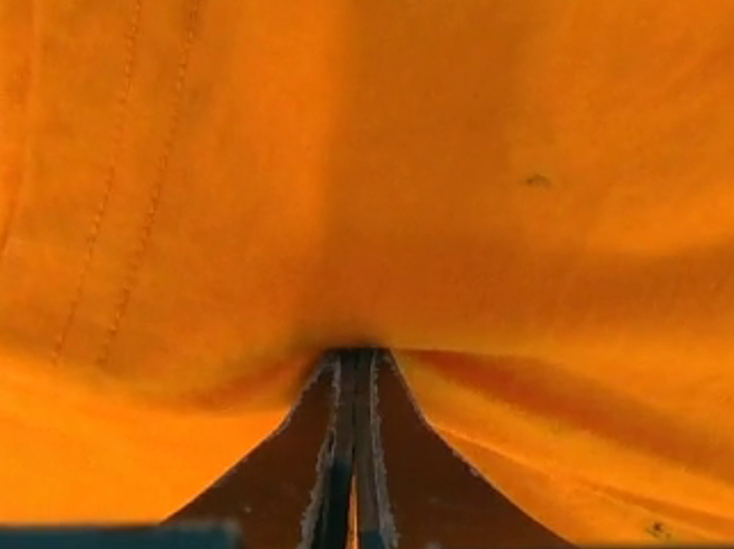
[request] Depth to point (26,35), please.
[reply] about 12.7 centimetres
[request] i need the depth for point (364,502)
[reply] about 8.7 centimetres
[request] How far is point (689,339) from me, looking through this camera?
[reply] about 13.3 centimetres
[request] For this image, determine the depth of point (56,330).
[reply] about 14.1 centimetres
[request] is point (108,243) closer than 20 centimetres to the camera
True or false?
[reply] true
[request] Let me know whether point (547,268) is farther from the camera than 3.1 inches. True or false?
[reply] true
